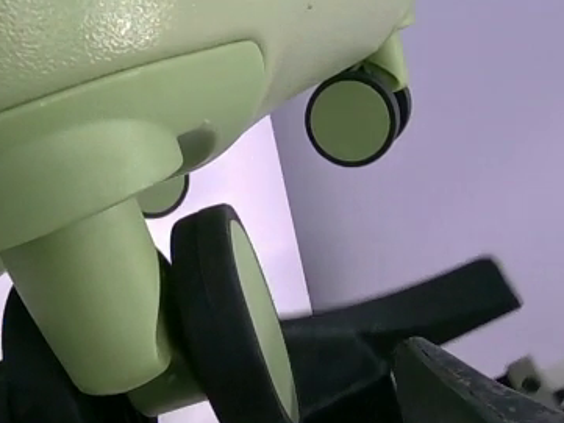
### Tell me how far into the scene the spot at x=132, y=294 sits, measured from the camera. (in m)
0.096 metres

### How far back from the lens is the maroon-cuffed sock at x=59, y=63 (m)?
not found

